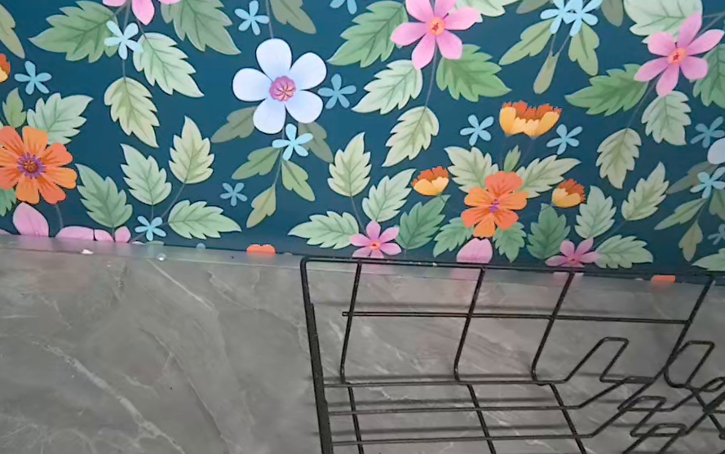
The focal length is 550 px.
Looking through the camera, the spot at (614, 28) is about 52.9cm away.
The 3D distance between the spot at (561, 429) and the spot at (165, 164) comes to 44.6cm.
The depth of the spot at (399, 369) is 53.1cm.
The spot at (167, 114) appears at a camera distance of 51.1cm.
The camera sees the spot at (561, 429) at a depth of 52.1cm.
